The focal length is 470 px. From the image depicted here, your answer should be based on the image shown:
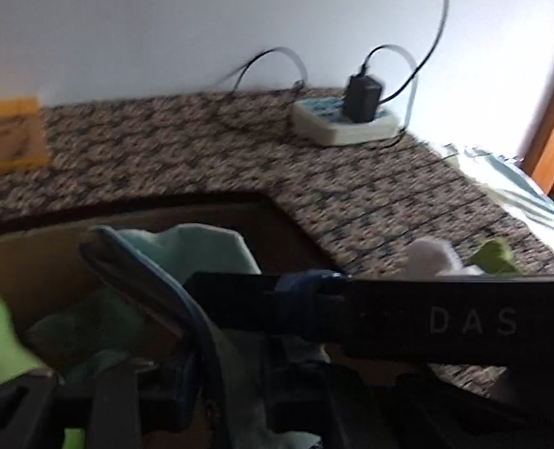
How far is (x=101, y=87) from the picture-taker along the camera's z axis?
0.636 metres

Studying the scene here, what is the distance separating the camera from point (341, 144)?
2.177 feet

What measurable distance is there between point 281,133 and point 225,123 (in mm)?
82

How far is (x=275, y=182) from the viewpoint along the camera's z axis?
0.547m

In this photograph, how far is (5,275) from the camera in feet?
0.824

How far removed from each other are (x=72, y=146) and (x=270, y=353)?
1.634 ft

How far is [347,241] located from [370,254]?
0.029m

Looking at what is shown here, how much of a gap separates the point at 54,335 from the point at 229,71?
573mm

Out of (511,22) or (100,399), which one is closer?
(100,399)

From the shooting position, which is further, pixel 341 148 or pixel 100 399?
pixel 341 148

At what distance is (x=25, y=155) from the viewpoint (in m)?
0.471

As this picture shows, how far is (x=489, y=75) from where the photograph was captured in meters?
1.117

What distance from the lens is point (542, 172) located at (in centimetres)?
156.9

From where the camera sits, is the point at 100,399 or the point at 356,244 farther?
the point at 356,244

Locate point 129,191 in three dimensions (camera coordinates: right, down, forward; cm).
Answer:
(-15.6, -3.6, 47.8)

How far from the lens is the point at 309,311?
11.7cm

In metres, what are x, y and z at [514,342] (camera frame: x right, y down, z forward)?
(0.047, 0.023, 0.082)
